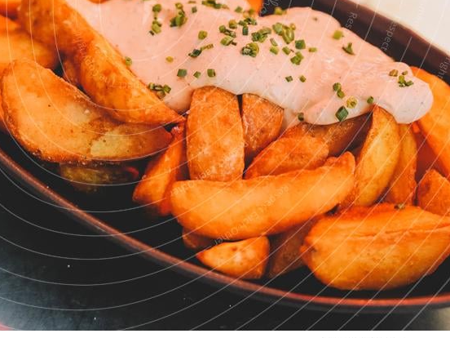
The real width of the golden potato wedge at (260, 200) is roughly 2 centimeters.
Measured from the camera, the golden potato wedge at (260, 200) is 38 centimeters away.
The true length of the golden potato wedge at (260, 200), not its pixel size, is 6 centimeters.
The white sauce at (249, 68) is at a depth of 42 centimeters.
